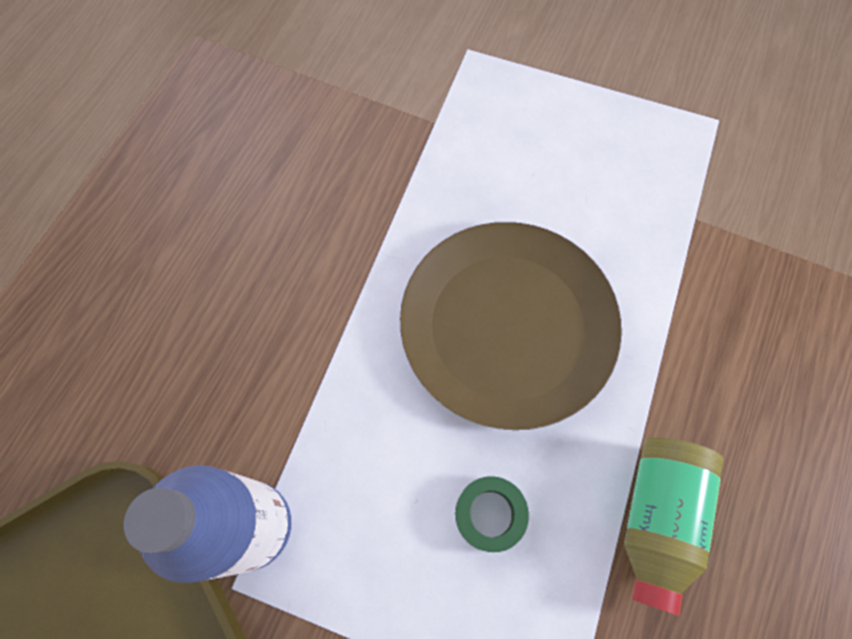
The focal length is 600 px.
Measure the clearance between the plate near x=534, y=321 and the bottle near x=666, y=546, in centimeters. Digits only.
4.6
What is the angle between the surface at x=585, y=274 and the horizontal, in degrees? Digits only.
31
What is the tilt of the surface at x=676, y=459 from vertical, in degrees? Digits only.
65
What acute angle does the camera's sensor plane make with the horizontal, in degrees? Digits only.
20
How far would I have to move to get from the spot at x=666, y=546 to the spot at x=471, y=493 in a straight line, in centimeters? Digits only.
13.3
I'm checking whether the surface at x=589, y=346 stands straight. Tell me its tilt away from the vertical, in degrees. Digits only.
65
